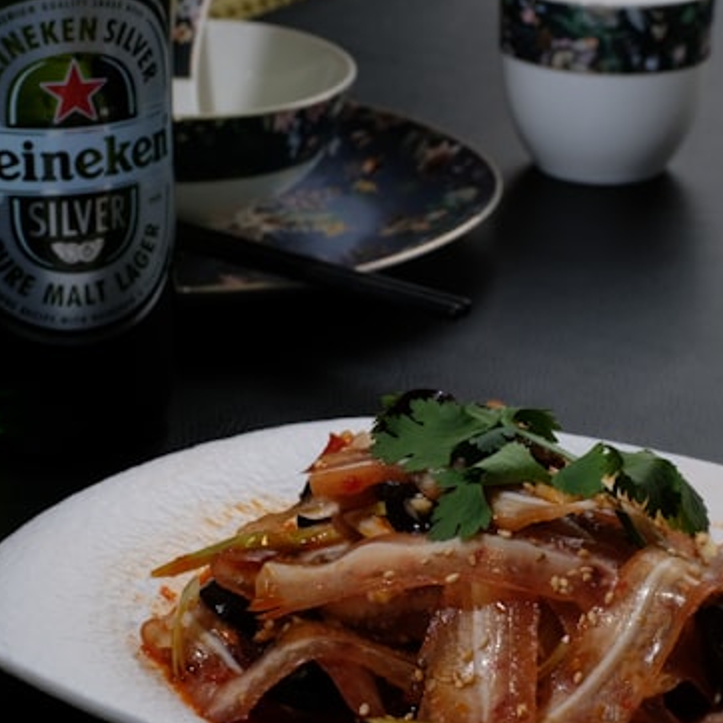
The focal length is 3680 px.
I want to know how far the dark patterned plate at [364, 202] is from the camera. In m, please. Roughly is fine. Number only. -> 1.18
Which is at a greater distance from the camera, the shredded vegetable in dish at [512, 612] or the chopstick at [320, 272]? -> chopstick
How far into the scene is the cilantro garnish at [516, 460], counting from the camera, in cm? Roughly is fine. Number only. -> 84
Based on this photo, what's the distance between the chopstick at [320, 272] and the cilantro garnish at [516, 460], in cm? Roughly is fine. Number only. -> 24
